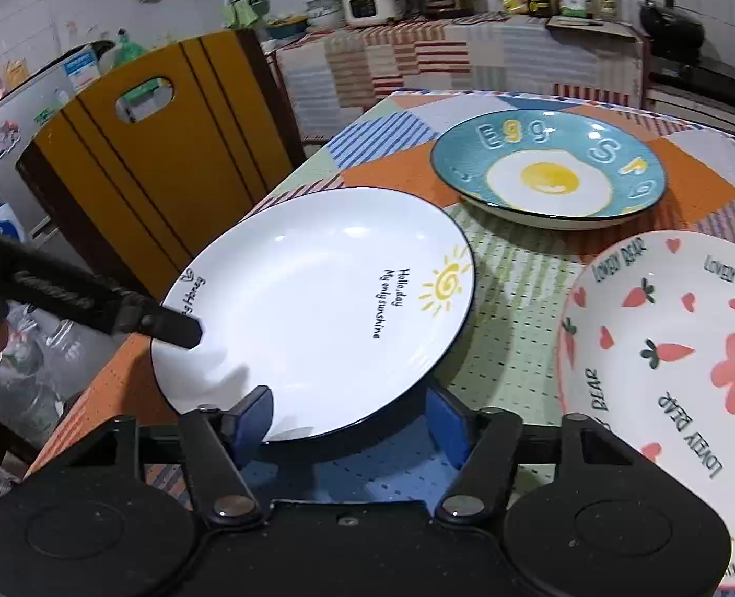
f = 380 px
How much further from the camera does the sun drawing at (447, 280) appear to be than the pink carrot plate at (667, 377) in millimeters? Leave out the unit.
66
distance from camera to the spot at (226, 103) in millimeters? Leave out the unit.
512
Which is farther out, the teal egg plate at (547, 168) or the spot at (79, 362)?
spot at (79, 362)
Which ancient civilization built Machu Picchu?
The Inca civilization built Machu Picchu.
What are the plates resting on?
A table with a patchwork-patterned cloth
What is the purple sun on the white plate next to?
The sun is yellow, not purple, and it is next to some handwritten-style black words.
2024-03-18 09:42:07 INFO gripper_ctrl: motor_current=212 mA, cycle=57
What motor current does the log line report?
212 mA
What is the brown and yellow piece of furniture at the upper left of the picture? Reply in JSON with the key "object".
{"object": "chair"}
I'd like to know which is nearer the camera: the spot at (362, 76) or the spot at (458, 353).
spot at (458, 353)
